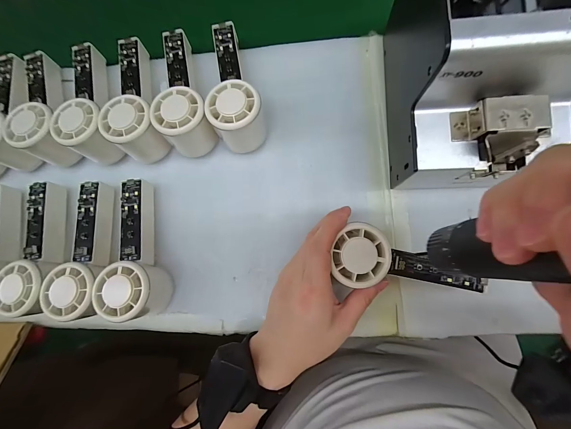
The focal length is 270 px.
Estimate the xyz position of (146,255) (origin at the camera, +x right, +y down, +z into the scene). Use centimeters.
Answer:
(-15.3, 4.5, 29.7)

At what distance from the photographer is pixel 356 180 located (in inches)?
12.02

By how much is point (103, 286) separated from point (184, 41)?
29.5 centimetres

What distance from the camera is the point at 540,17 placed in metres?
0.160

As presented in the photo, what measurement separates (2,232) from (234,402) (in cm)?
33.1

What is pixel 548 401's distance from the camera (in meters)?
0.142

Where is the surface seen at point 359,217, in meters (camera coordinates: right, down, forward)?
(0.082, 0.003, 0.298)

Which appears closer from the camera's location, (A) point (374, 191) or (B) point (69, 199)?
(A) point (374, 191)

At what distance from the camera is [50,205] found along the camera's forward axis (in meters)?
0.321

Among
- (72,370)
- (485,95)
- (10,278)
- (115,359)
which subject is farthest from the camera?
(115,359)

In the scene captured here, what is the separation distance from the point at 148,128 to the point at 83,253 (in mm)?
150

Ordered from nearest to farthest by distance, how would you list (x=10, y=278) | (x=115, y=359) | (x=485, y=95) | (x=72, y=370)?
1. (x=485, y=95)
2. (x=10, y=278)
3. (x=72, y=370)
4. (x=115, y=359)

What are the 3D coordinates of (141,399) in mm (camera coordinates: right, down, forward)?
(-234, 299, 439)

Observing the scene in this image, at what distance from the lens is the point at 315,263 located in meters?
0.225

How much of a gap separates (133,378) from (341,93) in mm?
512

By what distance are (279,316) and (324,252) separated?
74 millimetres

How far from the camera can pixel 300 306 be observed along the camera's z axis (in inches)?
9.01

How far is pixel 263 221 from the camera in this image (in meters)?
0.313

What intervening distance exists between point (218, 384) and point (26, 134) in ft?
1.095

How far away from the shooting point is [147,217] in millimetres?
309

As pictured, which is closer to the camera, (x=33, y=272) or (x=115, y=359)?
(x=33, y=272)

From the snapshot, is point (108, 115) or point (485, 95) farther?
point (108, 115)

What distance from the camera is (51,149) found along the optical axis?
12.77 inches
